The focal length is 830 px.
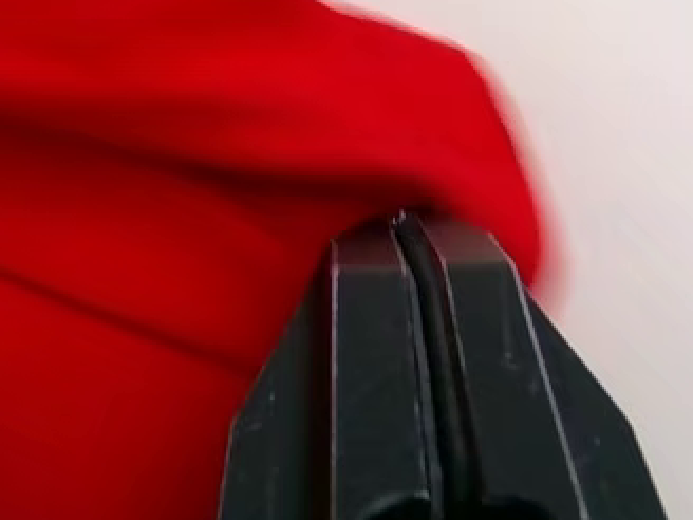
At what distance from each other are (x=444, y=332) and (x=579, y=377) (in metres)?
0.011

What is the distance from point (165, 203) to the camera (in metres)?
0.100

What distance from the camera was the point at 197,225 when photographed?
0.326ft

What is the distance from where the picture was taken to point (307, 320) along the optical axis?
71mm

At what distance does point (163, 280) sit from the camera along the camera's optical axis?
97 mm

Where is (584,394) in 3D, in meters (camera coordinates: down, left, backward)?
(0.010, -0.018, -0.062)

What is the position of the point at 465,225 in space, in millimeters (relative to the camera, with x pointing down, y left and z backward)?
(-3, -12, -81)

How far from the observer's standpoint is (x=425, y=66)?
0.112 metres

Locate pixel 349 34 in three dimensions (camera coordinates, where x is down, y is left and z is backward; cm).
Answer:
(-3.1, 0.0, -11.2)

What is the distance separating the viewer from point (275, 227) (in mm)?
98

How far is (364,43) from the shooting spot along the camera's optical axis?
111 mm

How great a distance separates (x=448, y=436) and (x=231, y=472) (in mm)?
16

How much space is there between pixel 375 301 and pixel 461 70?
0.186 ft

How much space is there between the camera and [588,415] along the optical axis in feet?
0.200

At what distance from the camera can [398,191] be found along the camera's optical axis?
9.4 cm
